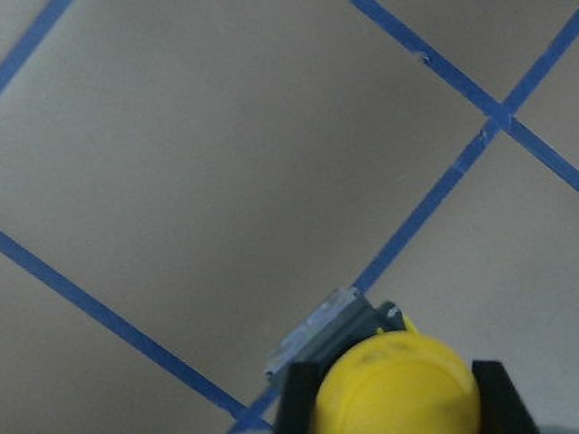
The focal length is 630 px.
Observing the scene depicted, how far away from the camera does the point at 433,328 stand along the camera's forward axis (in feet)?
1.277

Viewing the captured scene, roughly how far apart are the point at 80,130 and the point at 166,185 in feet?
0.187

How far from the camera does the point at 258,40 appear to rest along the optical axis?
1.183 feet

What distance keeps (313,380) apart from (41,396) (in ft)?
0.996

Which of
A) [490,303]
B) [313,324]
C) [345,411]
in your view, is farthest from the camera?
[490,303]

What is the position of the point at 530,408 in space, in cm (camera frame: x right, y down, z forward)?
(15.3, 12.2, 39.7)

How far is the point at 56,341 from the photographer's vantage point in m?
0.396

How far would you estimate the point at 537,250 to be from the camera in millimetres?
378

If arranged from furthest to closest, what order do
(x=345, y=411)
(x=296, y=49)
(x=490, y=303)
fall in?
(x=490, y=303) > (x=296, y=49) > (x=345, y=411)

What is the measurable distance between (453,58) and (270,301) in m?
0.182

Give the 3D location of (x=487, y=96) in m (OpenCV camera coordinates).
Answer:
(0.117, -0.071, 0.363)

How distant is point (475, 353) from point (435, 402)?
0.882ft

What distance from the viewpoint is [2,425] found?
407mm

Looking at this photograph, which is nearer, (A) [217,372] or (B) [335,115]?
(B) [335,115]

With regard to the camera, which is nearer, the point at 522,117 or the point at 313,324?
the point at 313,324

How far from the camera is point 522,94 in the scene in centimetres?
36.2

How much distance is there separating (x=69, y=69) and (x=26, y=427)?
0.714 ft

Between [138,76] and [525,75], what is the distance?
0.226m

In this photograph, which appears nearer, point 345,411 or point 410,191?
point 345,411

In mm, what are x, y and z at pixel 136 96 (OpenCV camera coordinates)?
(-88, -69, 369)

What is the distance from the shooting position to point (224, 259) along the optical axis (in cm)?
38.5

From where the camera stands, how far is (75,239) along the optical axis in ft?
1.262

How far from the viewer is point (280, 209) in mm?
378
